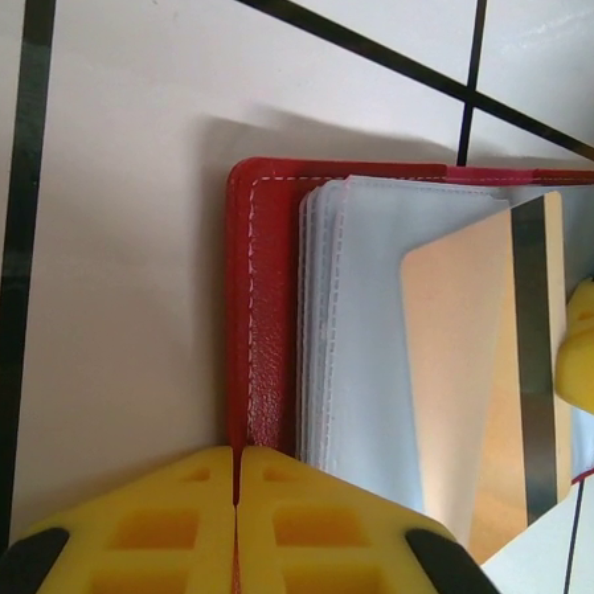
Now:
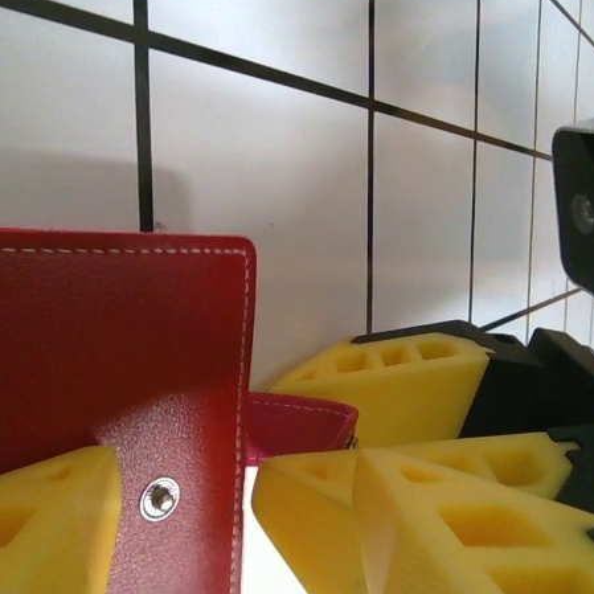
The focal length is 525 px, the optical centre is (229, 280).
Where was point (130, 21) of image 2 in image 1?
[464, 82]
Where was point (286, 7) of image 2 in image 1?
[576, 73]
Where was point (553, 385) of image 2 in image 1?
out of view
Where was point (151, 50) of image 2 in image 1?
[475, 109]
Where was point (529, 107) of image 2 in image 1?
out of view
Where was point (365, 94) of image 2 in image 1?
out of view
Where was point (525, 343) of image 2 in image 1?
out of view
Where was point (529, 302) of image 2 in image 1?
out of view
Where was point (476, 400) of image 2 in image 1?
out of view
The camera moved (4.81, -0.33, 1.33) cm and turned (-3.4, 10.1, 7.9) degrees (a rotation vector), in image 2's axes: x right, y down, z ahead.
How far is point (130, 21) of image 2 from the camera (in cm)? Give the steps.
Same point in image 1: (464, 82)
Lens distortion: small
With the camera's turn undone = (464, 82) rotated by (3.4, -10.1, -7.9) degrees = (335, 34)
Shift in x = 335 - 130 = 205 px
Pixels from centre = 335 - 229 = 106 px
Depth = (focal length × move right - pixels from centre × move ahead) / shift = (525 × 4.81 - 106 × 1.33) / 205 = (2525.25 - 140.98) / 205 = 2384.27 / 205 = 11.6 cm
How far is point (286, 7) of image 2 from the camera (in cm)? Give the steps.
Same point in image 1: (576, 73)
Lens distortion: small
With the camera's turn undone = (576, 73) rotated by (3.4, -10.1, -7.9) degrees = (433, 19)
Shift in x = 433 - 286 = 147 px
Pixels from centre = 433 - 229 = 204 px
Depth = (focal length × move right - pixels from centre × move ahead) / shift = (525 × 4.81 - 204 × 1.33) / 147 = (2525.25 - 271.32) / 147 = 2253.93 / 147 = 15.3 cm
